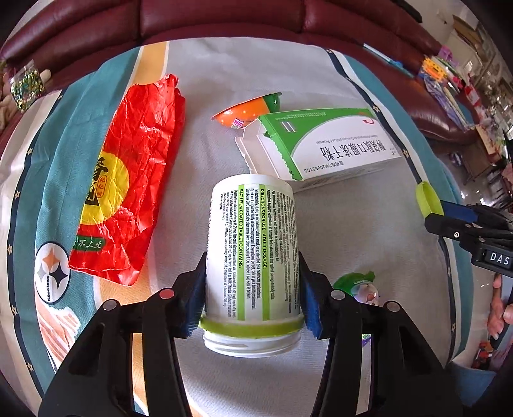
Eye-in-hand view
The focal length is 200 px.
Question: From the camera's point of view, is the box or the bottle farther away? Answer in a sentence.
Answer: Ranking the bottle and the box by depth, the farther comes out as the box.

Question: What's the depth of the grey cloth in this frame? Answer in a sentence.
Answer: The grey cloth sits 15.6 centimeters from the camera.

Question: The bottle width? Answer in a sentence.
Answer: Side to side, the width of the bottle is about 4.4 centimeters.

